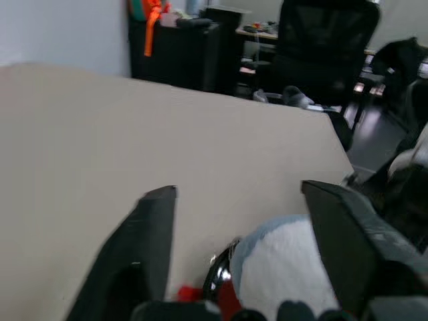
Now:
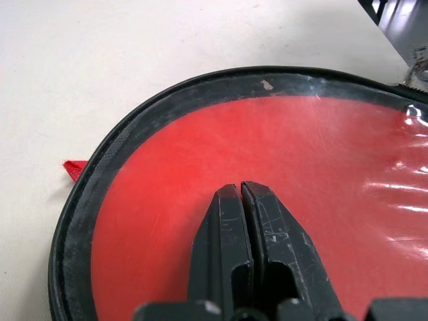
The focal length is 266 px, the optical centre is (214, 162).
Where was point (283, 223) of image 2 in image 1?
on the gripper
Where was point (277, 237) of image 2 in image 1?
on the gripper
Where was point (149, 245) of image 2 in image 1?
out of view
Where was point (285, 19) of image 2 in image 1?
[300, 172]
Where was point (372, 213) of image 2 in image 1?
out of view
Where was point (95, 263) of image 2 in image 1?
out of view
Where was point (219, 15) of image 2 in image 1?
[256, 162]
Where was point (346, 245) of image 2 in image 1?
out of view
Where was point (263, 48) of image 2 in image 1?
[290, 197]
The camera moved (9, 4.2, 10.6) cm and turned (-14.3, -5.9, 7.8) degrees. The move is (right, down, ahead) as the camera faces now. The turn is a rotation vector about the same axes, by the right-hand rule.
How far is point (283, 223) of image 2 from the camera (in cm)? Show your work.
Match in image 1: it moves with the camera, so can't triangulate
Depth ≈ 6.9 cm
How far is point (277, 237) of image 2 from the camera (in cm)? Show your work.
Match in image 1: it moves with the camera, so can't triangulate
Depth ≈ 6.5 cm
